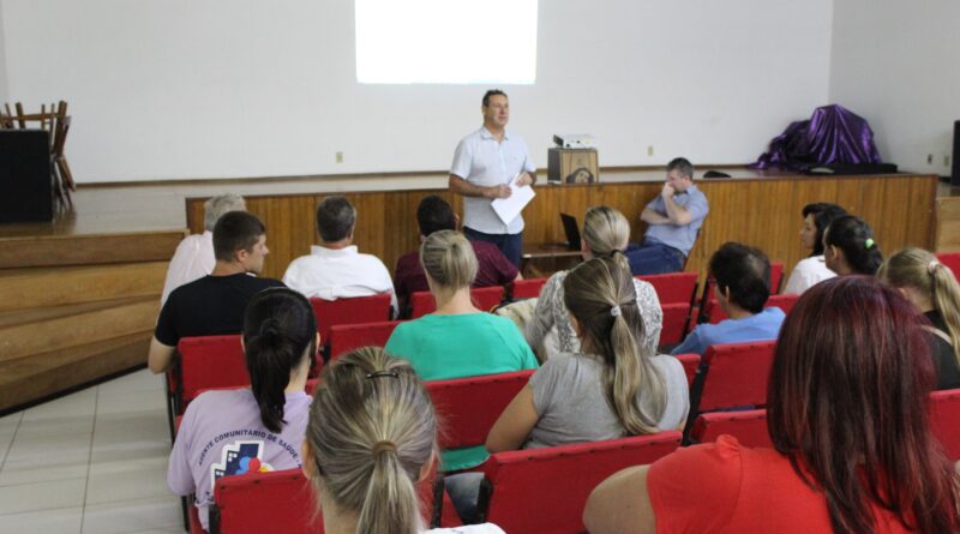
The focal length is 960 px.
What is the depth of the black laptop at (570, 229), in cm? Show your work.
Edges: (567, 213), (576, 250)
Actual size ≈ 25.7 cm
Size in pixels = √((576 − 567)² + (250 − 213)²) = 38 px
Depth = focal length × actual size / size in pixels = 960 × 25.7 / 38 = 649.3 cm
